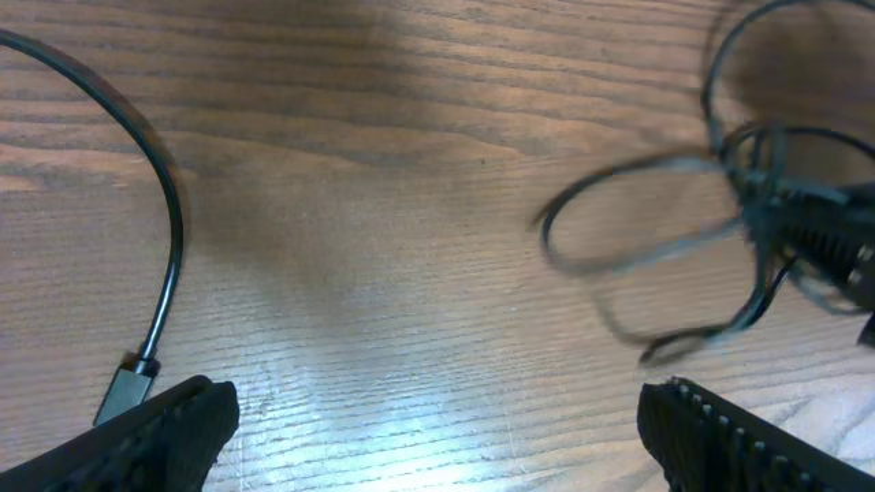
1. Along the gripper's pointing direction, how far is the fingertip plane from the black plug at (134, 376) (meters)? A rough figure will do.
I'd say 0.07 m.
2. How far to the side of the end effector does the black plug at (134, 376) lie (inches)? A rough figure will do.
5 in left, roughly.
